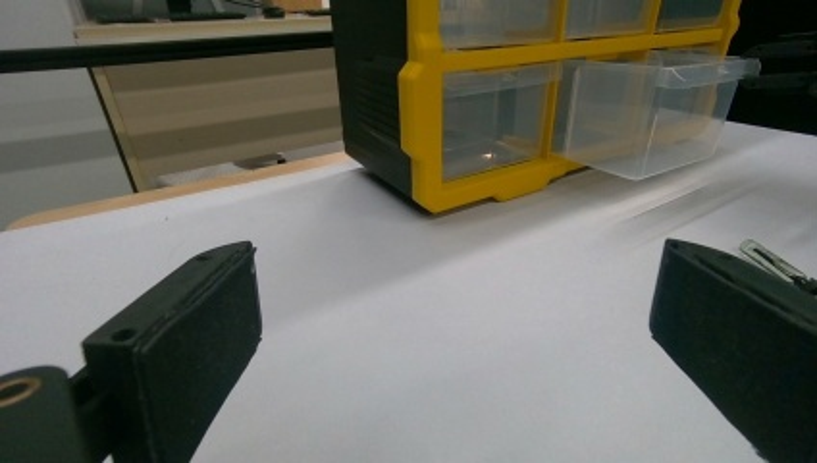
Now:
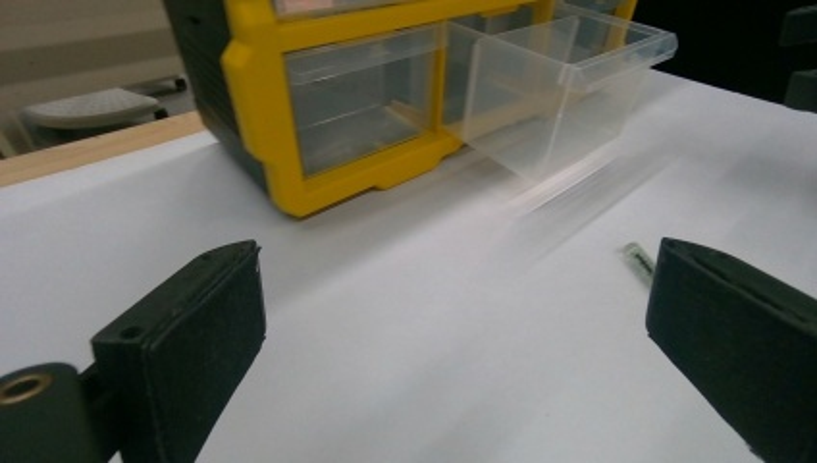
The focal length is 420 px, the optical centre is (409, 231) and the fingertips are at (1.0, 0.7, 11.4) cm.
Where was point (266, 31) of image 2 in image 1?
[435, 54]
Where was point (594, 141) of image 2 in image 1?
[691, 159]
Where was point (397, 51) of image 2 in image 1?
[522, 80]
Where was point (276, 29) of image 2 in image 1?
[441, 54]
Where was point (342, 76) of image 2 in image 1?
[479, 96]
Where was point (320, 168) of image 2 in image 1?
[452, 176]
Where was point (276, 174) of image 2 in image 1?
[422, 172]
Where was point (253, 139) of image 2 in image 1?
[409, 140]
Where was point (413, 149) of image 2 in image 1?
[526, 168]
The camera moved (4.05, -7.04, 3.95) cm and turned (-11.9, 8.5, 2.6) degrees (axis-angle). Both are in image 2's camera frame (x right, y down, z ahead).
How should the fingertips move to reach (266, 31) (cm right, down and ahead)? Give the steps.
Same point in image 1: (435, 54)
Lens distortion: small
Corrected for the turn = (435, 54) rotated by (11.9, -8.5, -2.6) degrees = (360, -61)
Shift in x = 360 − 266 = 94 px
Pixels from centre = 360 − 409 = -49 px
Depth = (focal length × move right − pixels from centre × move ahead) ÷ shift = (420 × 4.05 − (-49) × 3.95) ÷ 94 = (1701 − (-193.55)) ÷ 94 = 1894.55 ÷ 94 = 20.2 cm
Right of the camera = (x − centre x) × depth ÷ focal length = (266 − 409) × 20.2 ÷ 420 = -6.9 cm
Down from the camera = (y − centre y) × depth ÷ focal length = (31 − 231) × 20.2 ÷ 420 = -9.6 cm
Offset = (right, down, depth) − fingertips = (-6.9, -9.6, 20.2) − (1.0, 0.7, 11.4) = (-7.9, -10.3, 8.8) cm
Between the fingers? no
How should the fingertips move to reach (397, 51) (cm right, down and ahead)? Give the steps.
Same point in image 1: (522, 80)
Lens distortion: small
Corrected for the turn = (522, 80) rotated by (11.9, -8.5, -2.6) degrees = (456, -26)
Shift in y = -26 − 51 = -77 px
Pixels from centre = -26 − 231 = -257 px
Depth = (focal length × move down − pixels from centre × move ahead) ÷ shift = (420 × (-7.04) − (-257) × 3.95) ÷ (-77) = (-2956.8 − (-1015.15)) ÷ (-77) = -1941.65 ÷ (-77) = 25.2 cm
Right of the camera = (x − centre x) × depth ÷ focal length = (397 − 409) × 25.2 ÷ 420 = -0.7 cm
Down from the camera = (y − centre y) × depth ÷ focal length = (51 − 231) × 25.2 ÷ 420 = -10.8 cm
Offset = (right, down, depth) − fingertips = (-0.7, -10.8, 25.2) − (1.0, 0.7, 11.4) = (-1.7, -11.5, 13.8) cm
Between the fingers? no
